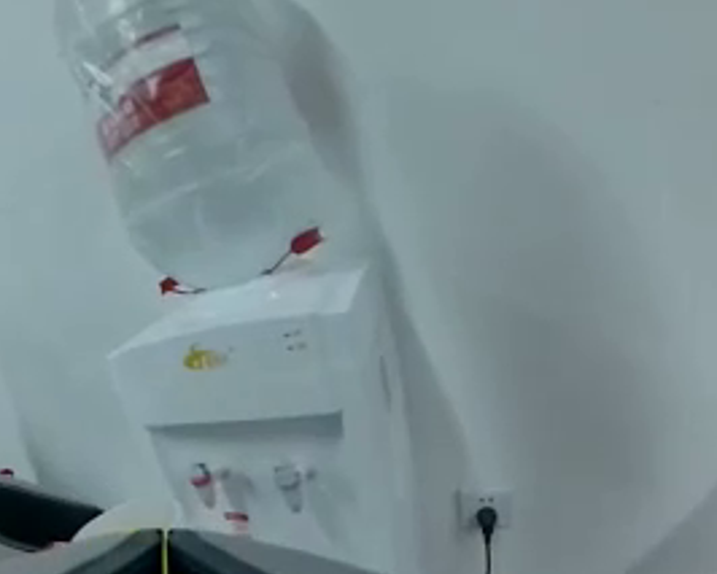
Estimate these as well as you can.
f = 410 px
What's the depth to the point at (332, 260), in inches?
I'd estimate 19.7 in.
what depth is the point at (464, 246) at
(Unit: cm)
Depth: 58.1 cm.
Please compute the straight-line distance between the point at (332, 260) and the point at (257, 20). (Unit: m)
approx 0.291 m
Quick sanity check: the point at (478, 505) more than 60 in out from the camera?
No
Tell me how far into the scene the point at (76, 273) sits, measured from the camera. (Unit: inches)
Around 26.4 in.
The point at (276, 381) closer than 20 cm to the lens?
No
